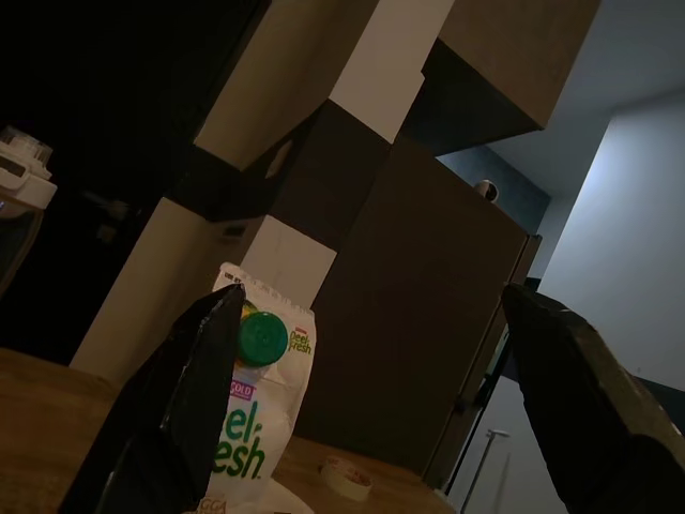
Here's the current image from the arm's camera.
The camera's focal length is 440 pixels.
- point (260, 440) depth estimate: 21.5 cm
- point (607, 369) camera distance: 7.1 cm
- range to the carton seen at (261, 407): 21.7 cm
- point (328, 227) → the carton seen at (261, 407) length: 59.0 cm
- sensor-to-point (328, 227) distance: 79.2 cm
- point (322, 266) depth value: 78.2 cm
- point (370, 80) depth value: 84.5 cm
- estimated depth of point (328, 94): 81.1 cm
